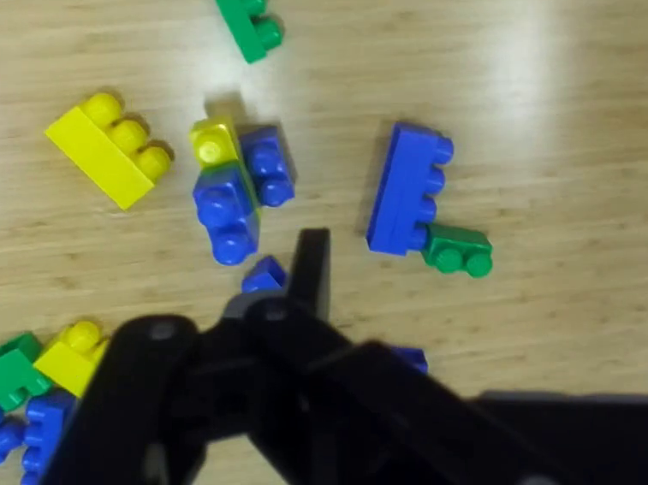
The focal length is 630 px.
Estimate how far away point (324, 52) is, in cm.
57.7
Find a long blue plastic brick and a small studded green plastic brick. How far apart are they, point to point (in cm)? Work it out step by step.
Long blue plastic brick: at (398, 189), depth: about 60.0 cm
Small studded green plastic brick: at (458, 251), depth: about 61.3 cm
Gap in the image plane: about 8.5 cm
Depth gap = 61.3 - 60.0 = 1.3 cm
Distance = sqrt(gap in the image plane^2 + depth gap^2) = sqrt(8.5^2 + 1.3^2) = 8.6 cm
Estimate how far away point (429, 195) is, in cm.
64.0
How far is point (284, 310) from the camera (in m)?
0.115
